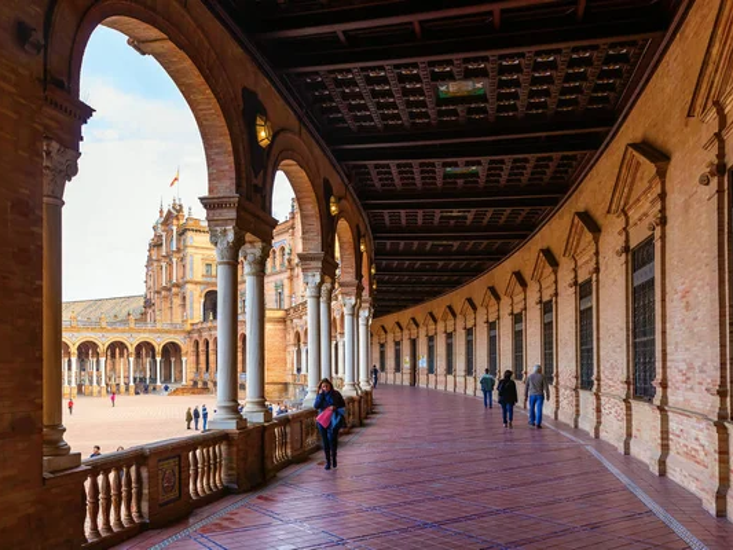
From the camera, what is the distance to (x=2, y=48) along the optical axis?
5356mm

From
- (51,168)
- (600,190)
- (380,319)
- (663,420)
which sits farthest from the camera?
(380,319)

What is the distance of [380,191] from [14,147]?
1437cm

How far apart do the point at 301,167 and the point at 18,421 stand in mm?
8379

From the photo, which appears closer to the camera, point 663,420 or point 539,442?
point 663,420

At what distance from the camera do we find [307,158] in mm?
13429

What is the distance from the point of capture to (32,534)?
5445 mm

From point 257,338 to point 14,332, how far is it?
570 cm

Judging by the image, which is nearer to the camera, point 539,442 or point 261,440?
point 261,440

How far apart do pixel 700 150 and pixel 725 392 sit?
2769mm

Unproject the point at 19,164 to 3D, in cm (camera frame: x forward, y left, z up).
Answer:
(556, 253, 81)

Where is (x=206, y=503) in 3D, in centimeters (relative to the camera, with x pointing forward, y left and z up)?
(860, 181, -259)

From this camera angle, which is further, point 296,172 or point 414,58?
point 296,172

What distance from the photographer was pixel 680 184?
957 cm

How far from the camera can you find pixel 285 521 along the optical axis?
774cm

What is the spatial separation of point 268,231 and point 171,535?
4975 mm

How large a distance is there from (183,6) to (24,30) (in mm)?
2945

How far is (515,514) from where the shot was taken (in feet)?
26.1

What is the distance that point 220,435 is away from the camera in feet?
30.4

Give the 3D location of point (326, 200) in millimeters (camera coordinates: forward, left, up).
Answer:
(15529, 817, 1536)

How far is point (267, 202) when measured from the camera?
11.0m

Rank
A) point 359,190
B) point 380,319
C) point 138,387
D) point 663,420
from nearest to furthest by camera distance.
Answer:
1. point 663,420
2. point 359,190
3. point 380,319
4. point 138,387

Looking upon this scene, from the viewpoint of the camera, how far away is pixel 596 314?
49.2ft
